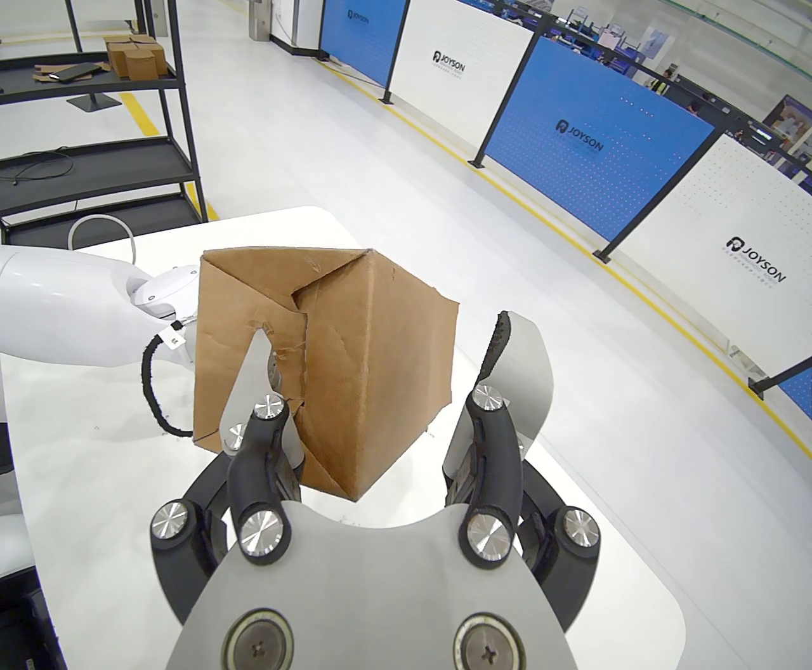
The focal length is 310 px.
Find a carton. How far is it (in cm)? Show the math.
Location: (362, 338)
Opposite edges: (317, 488), (331, 249)
Size in pixels = √((331 − 317)² + (488 − 249)²) = 239 px
Real size ≈ 9.0 cm
Depth = focal length × real size ÷ size in pixels = 310 × 9.0 ÷ 239 = 11.7 cm
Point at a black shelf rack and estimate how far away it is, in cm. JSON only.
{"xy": [108, 168], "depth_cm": 107.0}
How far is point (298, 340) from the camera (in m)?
0.126
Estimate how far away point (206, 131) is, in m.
1.960
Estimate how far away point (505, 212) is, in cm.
226.0
